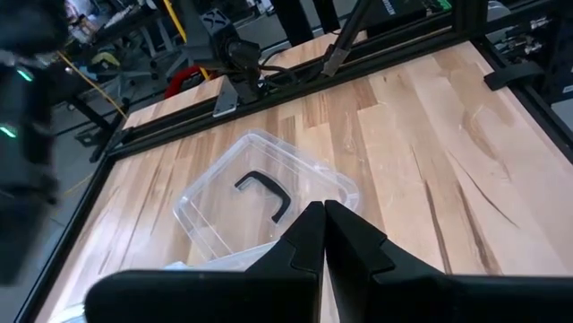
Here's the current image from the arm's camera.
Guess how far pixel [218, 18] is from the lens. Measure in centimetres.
43.3
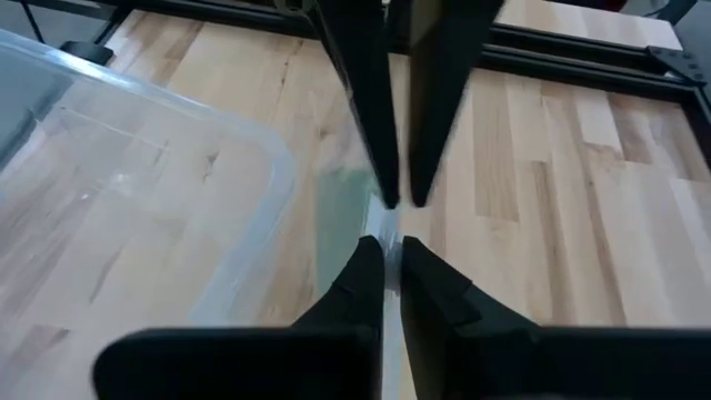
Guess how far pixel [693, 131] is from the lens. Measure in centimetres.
43.6
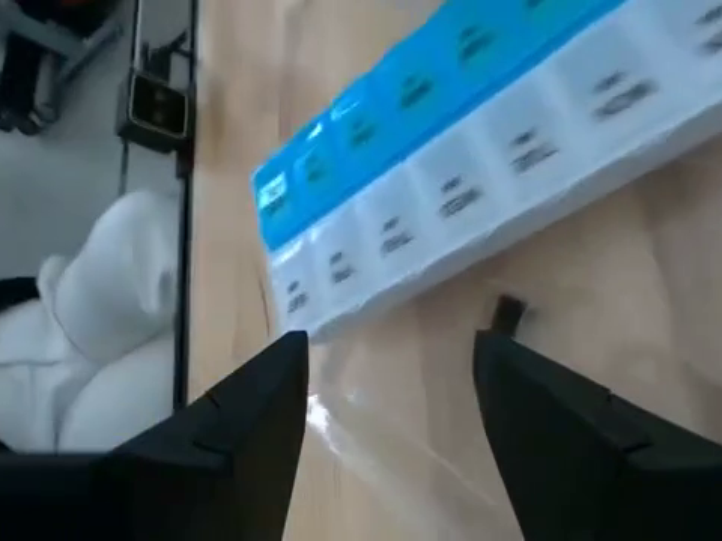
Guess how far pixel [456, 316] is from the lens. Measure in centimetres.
20.9
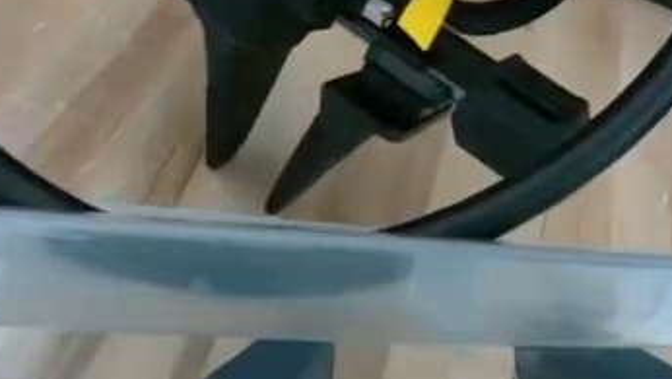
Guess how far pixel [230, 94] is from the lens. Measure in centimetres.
22.9
